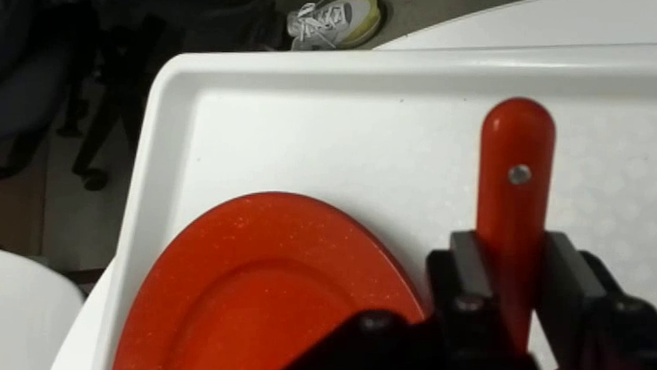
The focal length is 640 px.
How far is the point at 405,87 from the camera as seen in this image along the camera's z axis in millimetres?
323

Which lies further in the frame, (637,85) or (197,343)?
(197,343)

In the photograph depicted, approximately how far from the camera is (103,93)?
159.6 cm

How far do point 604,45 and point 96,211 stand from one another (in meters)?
1.70

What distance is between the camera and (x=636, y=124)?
0.834 ft

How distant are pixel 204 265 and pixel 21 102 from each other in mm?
990

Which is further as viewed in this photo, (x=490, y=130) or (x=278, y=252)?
(x=278, y=252)

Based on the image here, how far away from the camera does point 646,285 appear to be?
24.3 centimetres

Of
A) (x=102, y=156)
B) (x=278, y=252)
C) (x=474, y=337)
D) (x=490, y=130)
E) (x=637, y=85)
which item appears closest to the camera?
(x=474, y=337)

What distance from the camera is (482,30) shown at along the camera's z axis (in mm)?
313

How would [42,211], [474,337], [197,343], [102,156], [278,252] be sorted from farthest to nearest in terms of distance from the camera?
[42,211] → [102,156] → [197,343] → [278,252] → [474,337]

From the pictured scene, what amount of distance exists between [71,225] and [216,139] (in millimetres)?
1573

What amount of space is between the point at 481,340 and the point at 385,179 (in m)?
0.22

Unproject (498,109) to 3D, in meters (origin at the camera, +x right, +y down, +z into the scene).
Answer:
(0.040, -0.018, 0.147)

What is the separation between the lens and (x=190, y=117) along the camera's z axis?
439 mm

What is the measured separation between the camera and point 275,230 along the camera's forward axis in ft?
1.14

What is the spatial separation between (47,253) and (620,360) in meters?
2.00

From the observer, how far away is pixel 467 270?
14.3 cm

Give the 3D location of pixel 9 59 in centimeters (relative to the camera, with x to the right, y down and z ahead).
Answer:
(-55.1, -21.7, 117.6)

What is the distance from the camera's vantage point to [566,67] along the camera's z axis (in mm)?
253

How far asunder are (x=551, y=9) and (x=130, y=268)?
300 millimetres

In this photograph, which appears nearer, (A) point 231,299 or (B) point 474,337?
(B) point 474,337

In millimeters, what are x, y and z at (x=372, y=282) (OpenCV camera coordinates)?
(21, 46, 300)
